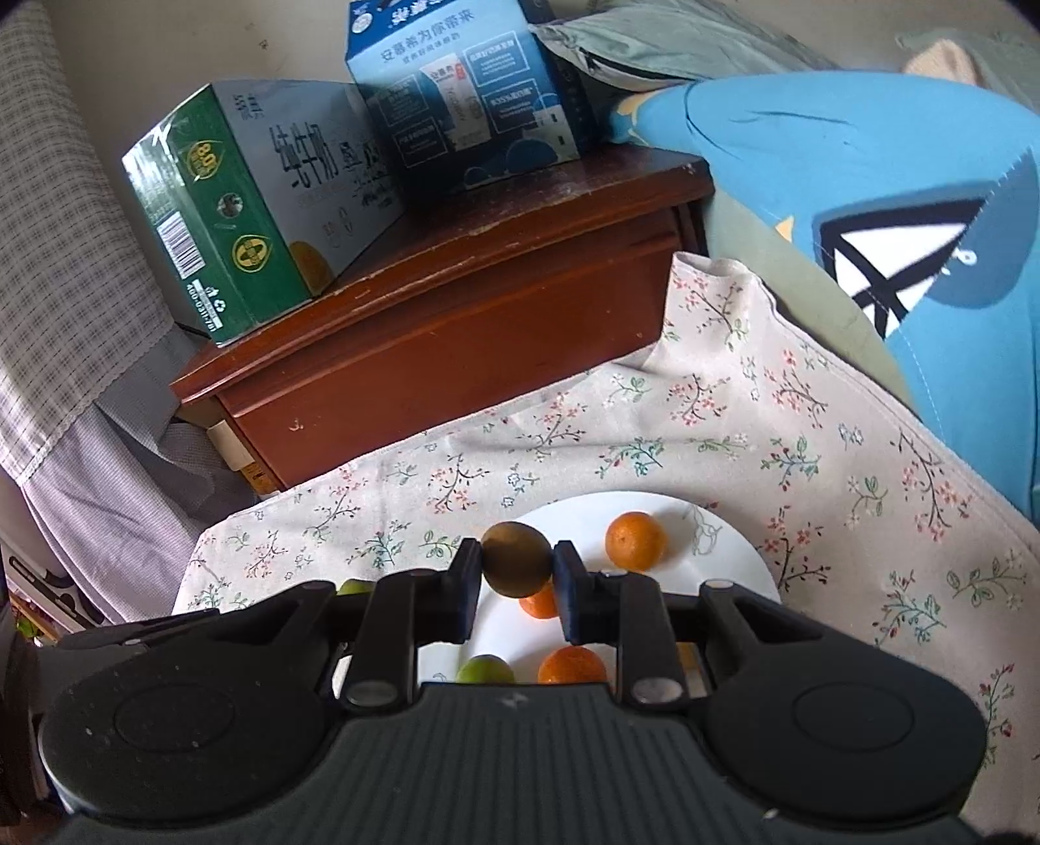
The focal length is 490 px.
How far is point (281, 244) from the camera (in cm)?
31.0
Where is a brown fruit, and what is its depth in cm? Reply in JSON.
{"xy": [516, 558], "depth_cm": 13.2}
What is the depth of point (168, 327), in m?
0.610
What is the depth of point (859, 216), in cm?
15.9
